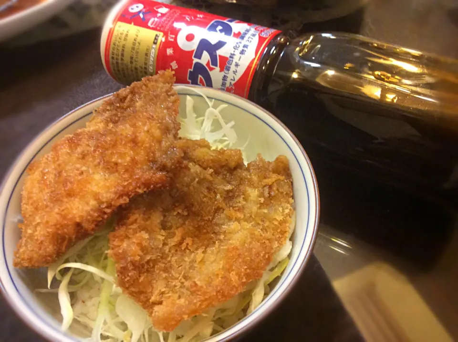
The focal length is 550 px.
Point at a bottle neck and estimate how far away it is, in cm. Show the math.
Location: (268, 69)
Opposite edges: (255, 101), (282, 32)
Size in the image = sqrt((282 - 255)**2 + (101 - 32)**2) = 74 px
True size ~ 3.9 cm
Depth = focal length * true size / size in the image = 550 * 3.9 / 74 = 29.0 cm
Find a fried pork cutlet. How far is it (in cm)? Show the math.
Location: (98, 169)
Opposite edges: (14, 264), (174, 91)
Size in the image = sqrt((174 - 14)**2 + (264 - 91)**2) = 236 px
True size ~ 9.9 cm
Depth = focal length * true size / size in the image = 550 * 9.9 / 236 = 23.1 cm
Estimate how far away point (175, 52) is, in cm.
29.5
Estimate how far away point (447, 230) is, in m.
0.278
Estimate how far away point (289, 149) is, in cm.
24.9
